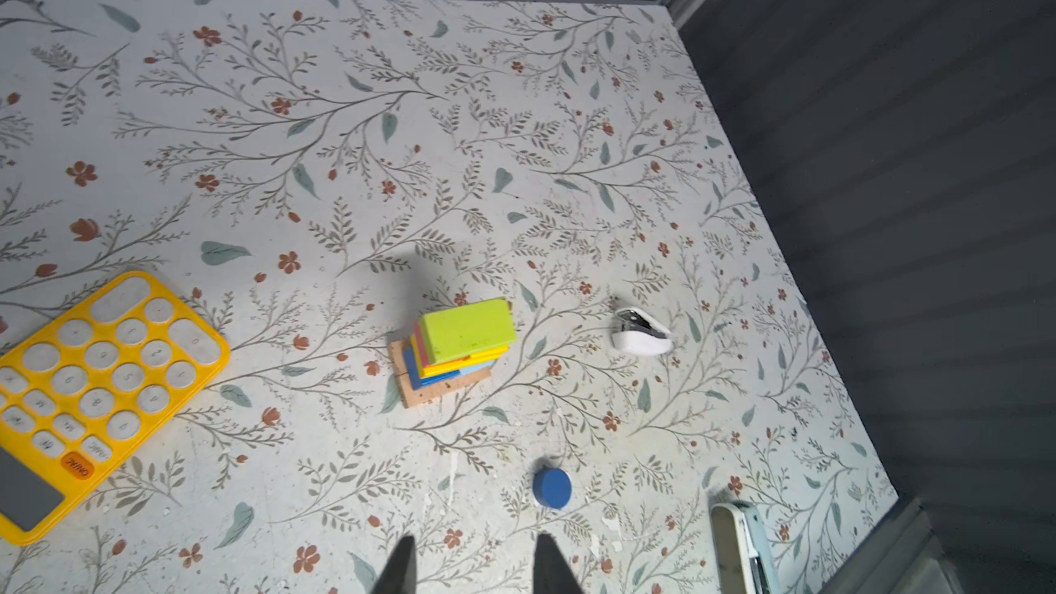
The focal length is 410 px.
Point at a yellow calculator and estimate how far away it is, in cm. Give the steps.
Position in the image: (60, 402)
Edge pixels: (14, 348), (120, 466)
Size in pixels = √((120 − 14)² + (466 − 348)²) = 159 px
True size ≈ 8.8 cm
Distance = focal length × true size ÷ size in pixels = 410 × 8.8 ÷ 159 = 22.7 cm
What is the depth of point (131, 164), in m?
0.298
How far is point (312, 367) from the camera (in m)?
0.310
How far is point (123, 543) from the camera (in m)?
0.247
